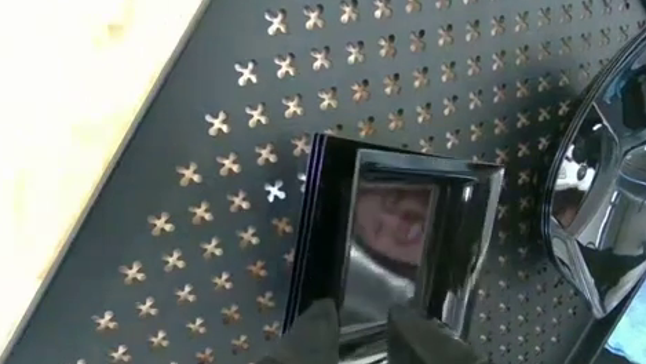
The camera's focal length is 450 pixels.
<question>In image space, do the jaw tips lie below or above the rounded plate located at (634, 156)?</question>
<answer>below</answer>
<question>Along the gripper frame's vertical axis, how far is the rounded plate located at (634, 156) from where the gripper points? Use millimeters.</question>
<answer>up: 29mm</answer>
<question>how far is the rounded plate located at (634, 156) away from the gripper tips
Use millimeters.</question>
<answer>133mm</answer>
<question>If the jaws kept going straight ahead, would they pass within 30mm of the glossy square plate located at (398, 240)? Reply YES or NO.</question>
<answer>YES</answer>
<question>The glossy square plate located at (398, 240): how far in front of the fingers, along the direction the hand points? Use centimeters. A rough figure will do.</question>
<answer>3cm</answer>
